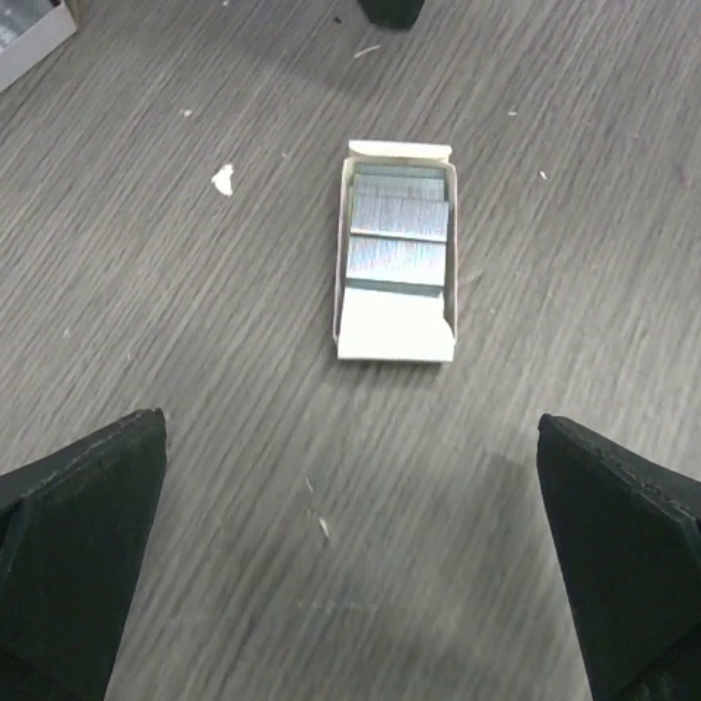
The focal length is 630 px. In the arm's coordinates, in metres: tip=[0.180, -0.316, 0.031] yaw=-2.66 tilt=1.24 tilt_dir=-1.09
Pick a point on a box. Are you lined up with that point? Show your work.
Box: at (390, 327)
Going straight down, the gripper lands at: (352, 446)
Offset right in the image ≈ 0.009 m
Offset up in the image ≈ 0.027 m
Image right, in the arm's axes = (cos(yaw), sin(yaw)) = (cos(-2.66), sin(-2.66)) = (-0.886, -0.463)
Image up, in the arm's axes = (-sin(yaw), cos(yaw)) = (0.463, -0.886)
Move = offset right × image right + offset up × image up = 0.009 × (-0.886, -0.463) + 0.027 × (0.463, -0.886) = (0.005, -0.028) m
Target = tip + move = (0.180, -0.316) + (0.005, -0.028) = (0.185, -0.344) m
Length of the move = √(0.005² + (-0.028)²) = 0.028 m
Lined up (within 0.02 m)? 0.028 ≥ 0.02, so no
